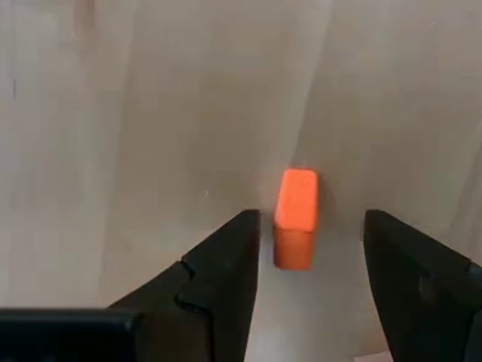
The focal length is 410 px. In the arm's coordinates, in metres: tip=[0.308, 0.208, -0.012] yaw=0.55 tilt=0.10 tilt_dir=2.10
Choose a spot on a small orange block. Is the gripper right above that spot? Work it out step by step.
Small orange block: pixel (295, 218)
Spot straight below the gripper: (318, 230)
Gap right in the image ≈ -0.007 m
Gap up in the image ≈ 0.007 m
Image right, in the arm's axes = (cos(yaw), sin(yaw)) = (cos(0.55), sin(0.55)) = (0.853, 0.523)
Image up, in the arm's axes = (-sin(yaw), cos(yaw)) = (-0.523, 0.853)
Move = gap right × image right + gap up × image up = -0.007 × (0.853, 0.523) + 0.007 × (-0.523, 0.853) = (-0.010, 0.002) m
New position = tip + move = (0.308, 0.208) + (-0.010, 0.002) = (0.298, 0.210) m
Length of the move = √((-0.010)² + 0.002²) = 0.010 m
Lined up (within 0.02 m)? 0.010 < 0.02, so yes
